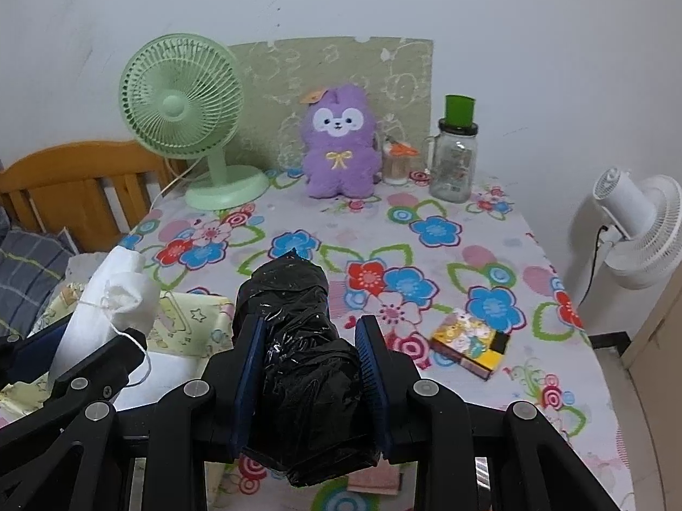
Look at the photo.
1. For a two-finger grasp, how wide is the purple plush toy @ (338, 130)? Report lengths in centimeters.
12.5 cm.
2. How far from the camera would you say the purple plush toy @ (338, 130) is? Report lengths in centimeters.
57.2 cm.
